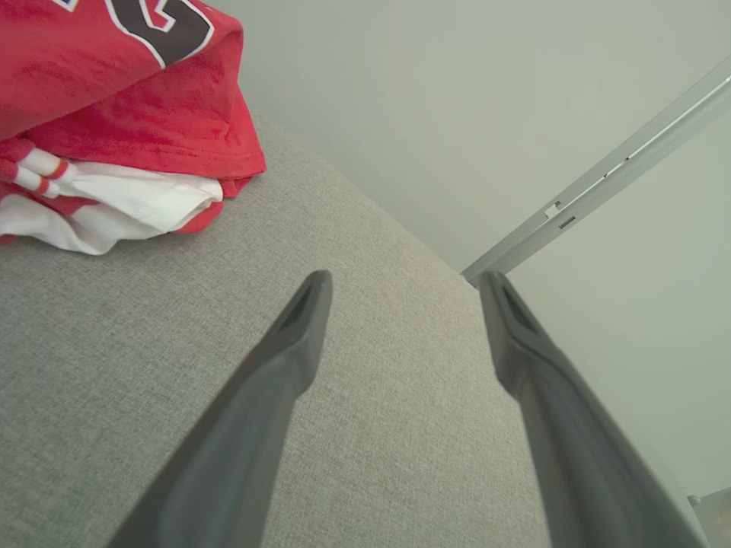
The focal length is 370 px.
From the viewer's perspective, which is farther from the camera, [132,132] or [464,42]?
[464,42]

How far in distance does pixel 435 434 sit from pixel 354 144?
0.593 meters

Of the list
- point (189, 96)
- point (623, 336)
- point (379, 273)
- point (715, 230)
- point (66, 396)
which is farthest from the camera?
point (623, 336)

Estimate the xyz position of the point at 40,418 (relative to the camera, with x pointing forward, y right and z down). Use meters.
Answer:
(0.158, -0.135, 0.060)

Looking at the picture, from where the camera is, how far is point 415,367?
0.311 metres

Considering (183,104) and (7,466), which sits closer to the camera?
(7,466)

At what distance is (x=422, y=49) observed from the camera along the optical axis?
2.025 feet

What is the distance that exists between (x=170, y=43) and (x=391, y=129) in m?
0.562

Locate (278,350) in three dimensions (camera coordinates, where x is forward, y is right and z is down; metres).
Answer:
(0.077, -0.018, 0.016)

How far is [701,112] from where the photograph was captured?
57.8 cm

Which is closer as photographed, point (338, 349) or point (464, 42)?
point (338, 349)

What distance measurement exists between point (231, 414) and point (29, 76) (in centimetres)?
16.0

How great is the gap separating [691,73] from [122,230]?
0.815m

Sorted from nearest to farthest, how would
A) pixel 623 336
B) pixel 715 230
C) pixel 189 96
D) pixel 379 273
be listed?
1. pixel 189 96
2. pixel 379 273
3. pixel 715 230
4. pixel 623 336

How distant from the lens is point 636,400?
931 mm

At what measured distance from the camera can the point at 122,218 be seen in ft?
0.646

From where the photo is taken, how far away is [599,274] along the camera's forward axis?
0.774m

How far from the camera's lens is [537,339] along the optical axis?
7.8cm

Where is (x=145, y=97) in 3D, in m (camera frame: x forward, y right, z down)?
(0.214, -0.126, -0.102)

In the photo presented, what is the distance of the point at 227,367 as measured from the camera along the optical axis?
0.215m

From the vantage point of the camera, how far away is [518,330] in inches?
3.19

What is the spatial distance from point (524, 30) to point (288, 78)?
0.421 meters

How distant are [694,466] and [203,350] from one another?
1.436 metres
